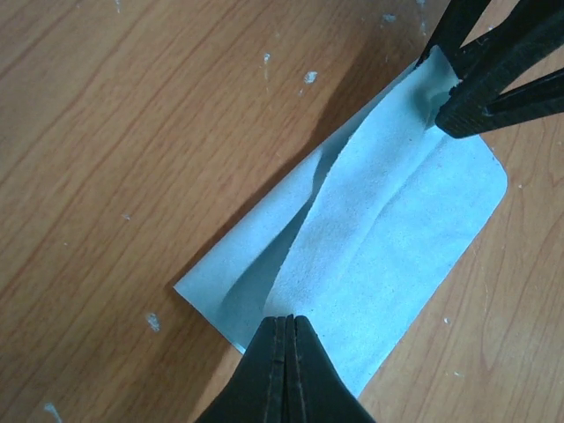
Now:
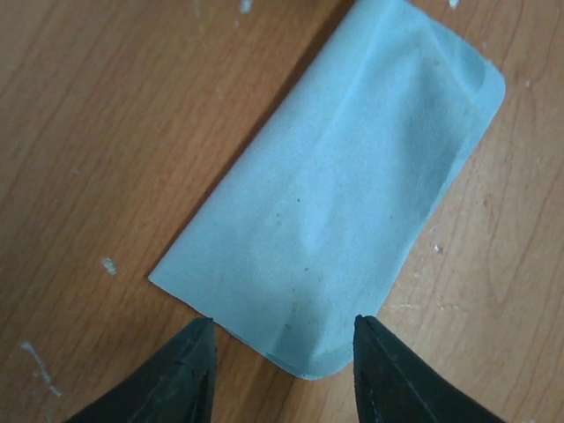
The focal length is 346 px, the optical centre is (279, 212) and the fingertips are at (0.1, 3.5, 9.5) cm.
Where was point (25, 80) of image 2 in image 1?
[82, 111]
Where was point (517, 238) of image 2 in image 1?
[504, 315]
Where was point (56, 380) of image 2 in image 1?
out of view
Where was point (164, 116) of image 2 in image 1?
[225, 172]
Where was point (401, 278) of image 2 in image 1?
[415, 347]
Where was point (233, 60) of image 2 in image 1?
[294, 127]
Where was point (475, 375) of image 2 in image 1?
out of view
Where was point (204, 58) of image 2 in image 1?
[269, 120]
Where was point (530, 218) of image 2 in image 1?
[514, 299]
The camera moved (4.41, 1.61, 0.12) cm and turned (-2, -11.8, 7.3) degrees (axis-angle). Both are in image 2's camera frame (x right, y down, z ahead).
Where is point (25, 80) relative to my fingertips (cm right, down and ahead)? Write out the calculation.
Same point in image 1: (82, 111)
Lens distortion: small
Without the rotation = (82, 111) rotated by (2, 11.8, -7.3) degrees = (155, 127)
Disparity in x = 155 - 25 = 130 px
Pixels from centre = 155 - 279 = -124 px
Depth = (focal length × move right - pixels from centre × move ahead) / disparity = (346 × 4.41 - (-124) × 0.12) / 130 = (1525.86 - (-14.88)) / 130 = 1540.74 / 130 = 11.9 cm
Right of the camera ≈ -8.9 cm
Down from the camera ≈ -4.6 cm
From the fingertips = (right, down, depth) - fingertips = (-8.9, -4.6, 11.9) - (0.1, 3.5, 9.5) = (-9.0, -8.1, 2.4) cm
Would the fingertips close on that exact spot? no
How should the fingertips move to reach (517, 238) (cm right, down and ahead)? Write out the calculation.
Same point in image 1: (504, 315)
Lens distortion: small
Without the rotation = (504, 315) rotated by (2, 11.8, -7.3) degrees = (634, 280)
Disparity in x = 634 - 517 = 117 px
Pixels from centre = 634 - 279 = 355 px
Depth = (focal length × move right - pixels from centre × move ahead) / disparity = (346 × 4.41 - 355 × 0.12) / 117 = (1525.86 - 42.6) / 117 = 1483.26 / 117 = 12.7 cm
Right of the camera ≈ 8.9 cm
Down from the camera ≈ 1.0 cm
From the fingertips = (right, down, depth) - fingertips = (8.9, 1.0, 12.7) - (0.1, 3.5, 9.5) = (8.8, -2.5, 3.2) cm
Would the fingertips close on that exact spot? no
